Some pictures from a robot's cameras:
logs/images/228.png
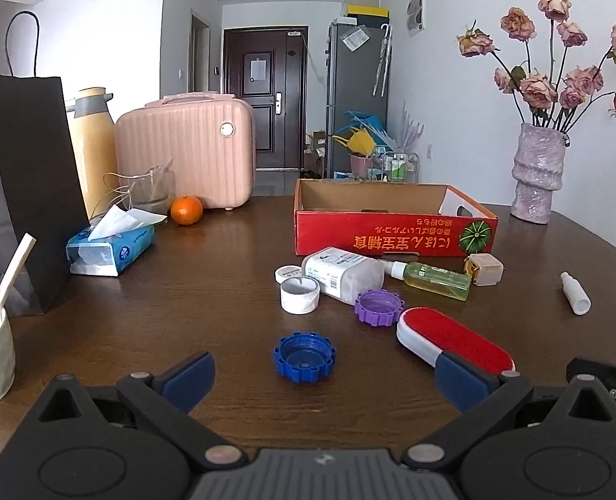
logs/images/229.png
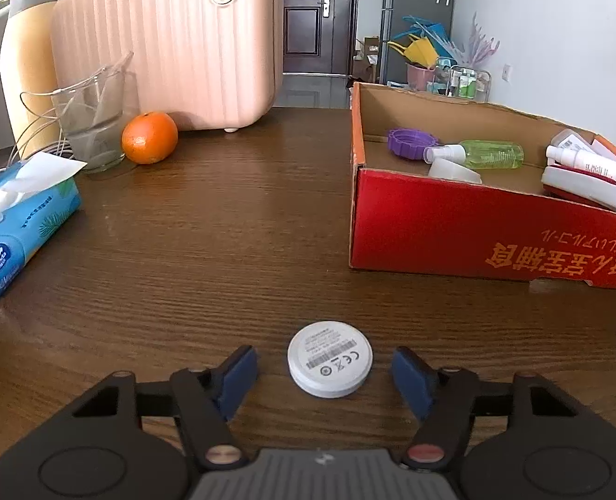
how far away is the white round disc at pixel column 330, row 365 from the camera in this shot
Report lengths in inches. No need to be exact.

The camera is 6 inches from the white round disc at pixel column 330, row 365.

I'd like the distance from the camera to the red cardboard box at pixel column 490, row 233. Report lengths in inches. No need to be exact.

It's 7 inches away.

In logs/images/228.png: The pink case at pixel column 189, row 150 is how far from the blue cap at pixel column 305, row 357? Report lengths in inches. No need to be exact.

About 21 inches, straight-line.

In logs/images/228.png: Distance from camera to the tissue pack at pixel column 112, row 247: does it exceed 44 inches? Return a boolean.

False

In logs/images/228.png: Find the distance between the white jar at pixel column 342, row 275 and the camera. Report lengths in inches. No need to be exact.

Somewhere near 15 inches.

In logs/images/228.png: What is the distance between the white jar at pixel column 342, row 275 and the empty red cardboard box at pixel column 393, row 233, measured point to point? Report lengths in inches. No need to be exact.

6 inches

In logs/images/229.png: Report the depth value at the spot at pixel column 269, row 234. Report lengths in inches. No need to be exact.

About 10 inches.

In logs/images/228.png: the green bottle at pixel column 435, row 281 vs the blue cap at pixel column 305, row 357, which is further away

That would be the green bottle.

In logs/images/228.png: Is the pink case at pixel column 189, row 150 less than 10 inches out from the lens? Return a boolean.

False

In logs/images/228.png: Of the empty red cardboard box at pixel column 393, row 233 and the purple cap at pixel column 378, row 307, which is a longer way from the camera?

The empty red cardboard box lies farther out.

